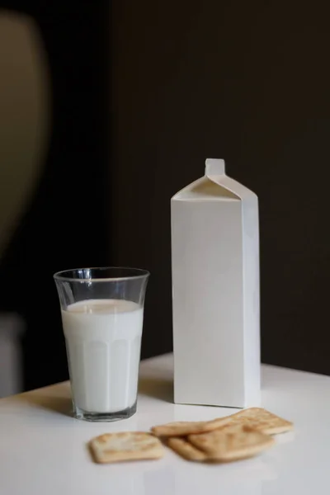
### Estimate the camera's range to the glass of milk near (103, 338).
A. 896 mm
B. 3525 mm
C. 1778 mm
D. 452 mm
A.

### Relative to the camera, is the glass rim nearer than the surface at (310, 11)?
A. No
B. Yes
B.

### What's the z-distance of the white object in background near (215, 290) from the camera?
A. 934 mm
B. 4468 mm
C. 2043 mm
A.

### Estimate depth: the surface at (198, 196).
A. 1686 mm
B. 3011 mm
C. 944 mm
C.

